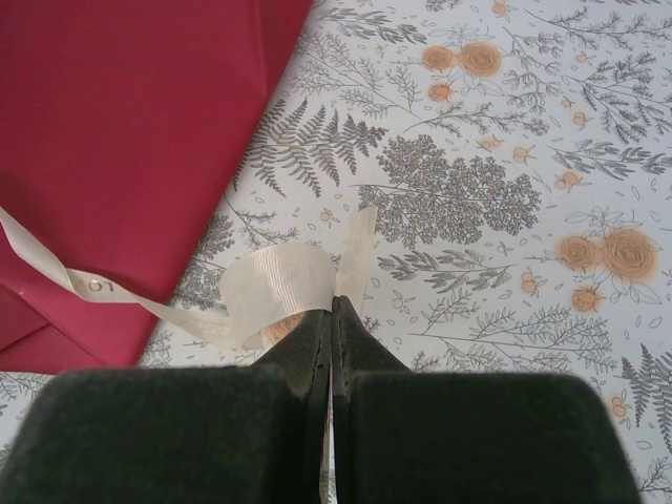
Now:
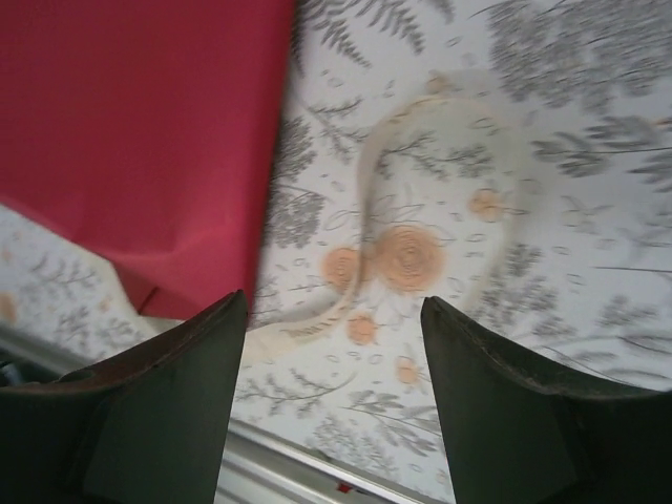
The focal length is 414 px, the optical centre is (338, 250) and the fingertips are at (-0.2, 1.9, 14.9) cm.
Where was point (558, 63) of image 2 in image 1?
[392, 220]
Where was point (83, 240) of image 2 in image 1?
out of view
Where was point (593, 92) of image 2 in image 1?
[407, 238]
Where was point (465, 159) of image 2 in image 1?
[339, 261]
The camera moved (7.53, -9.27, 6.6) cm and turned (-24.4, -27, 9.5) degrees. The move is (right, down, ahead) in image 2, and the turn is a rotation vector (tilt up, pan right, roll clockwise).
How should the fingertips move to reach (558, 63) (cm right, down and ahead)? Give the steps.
Match in image 1: (392, 220)
Lens distortion: small
With the camera's turn undone = (392, 220) rotated by (24.4, 27, -9.5) degrees = (627, -42)
Disparity in y = -42 - 63 = -105 px
Pixels from centre = -42 - 250 = -292 px
Depth = (focal length × move down - pixels from centre × move ahead) / disparity = (414 × (-9.27) - (-292) × 6.6) / (-105) = (-3837.78 - (-1927.2)) / (-105) = -1910.58 / (-105) = 18.2 cm
Right of the camera ≈ 9.8 cm
Down from the camera ≈ -8.3 cm
From the fingertips = (right, down, depth) - fingertips = (9.8, -8.3, 18.2) - (-0.2, 1.9, 14.9) = (10.0, -10.2, 3.3) cm
Is that point where the fingertips would close? no
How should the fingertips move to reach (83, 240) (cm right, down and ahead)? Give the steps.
Match in image 1: out of view, so can't triangulate
Estimated depth ≈ 28.5 cm
Right of the camera = (x - centre x) × depth / focal length = (83 - 338) × 28.5 / 414 = -17.6 cm
Down from the camera = (y - centre y) × depth / focal length = (240 - 250) × 28.5 / 414 = -0.7 cm
From the fingertips = (right, down, depth) - fingertips = (-17.6, -0.7, 28.5) - (-0.2, 1.9, 14.9) = (-17.4, -2.6, 13.6) cm
Is that point where the fingertips would close? no
